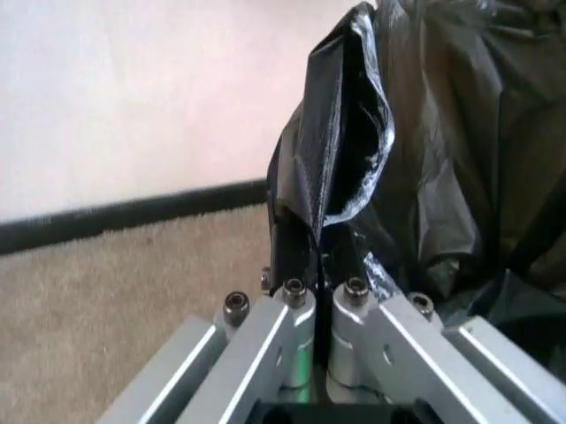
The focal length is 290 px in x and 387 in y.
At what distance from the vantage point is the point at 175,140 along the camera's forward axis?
47.5 cm

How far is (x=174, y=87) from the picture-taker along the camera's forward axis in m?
0.424

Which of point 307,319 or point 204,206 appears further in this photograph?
point 204,206

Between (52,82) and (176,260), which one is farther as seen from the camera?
(176,260)

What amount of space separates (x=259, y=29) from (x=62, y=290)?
0.445 meters

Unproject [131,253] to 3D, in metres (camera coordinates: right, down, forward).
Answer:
(-0.274, 0.056, 0.520)

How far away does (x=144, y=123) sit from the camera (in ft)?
1.441

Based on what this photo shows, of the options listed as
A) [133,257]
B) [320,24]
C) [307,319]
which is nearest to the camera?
[307,319]

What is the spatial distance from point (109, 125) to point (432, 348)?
1.564 ft

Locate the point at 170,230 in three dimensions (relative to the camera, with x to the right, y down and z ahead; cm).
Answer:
(-21.7, 2.6, 55.8)

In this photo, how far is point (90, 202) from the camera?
1.605 feet

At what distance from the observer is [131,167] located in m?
0.476

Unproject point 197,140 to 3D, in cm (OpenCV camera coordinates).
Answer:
(-14.3, -9.4, 48.9)

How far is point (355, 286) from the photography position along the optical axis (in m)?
0.093

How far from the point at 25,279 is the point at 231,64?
42.7 centimetres

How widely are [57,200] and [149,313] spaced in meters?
0.204

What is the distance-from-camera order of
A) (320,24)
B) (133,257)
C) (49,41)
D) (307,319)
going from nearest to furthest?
(307,319) → (49,41) → (320,24) → (133,257)

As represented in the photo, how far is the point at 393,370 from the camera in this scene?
0.076 m

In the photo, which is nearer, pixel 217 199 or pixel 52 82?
pixel 52 82

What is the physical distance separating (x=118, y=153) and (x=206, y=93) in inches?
6.23

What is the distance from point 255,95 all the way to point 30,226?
0.405m

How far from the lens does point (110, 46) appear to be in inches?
14.39

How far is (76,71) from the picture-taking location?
0.369m
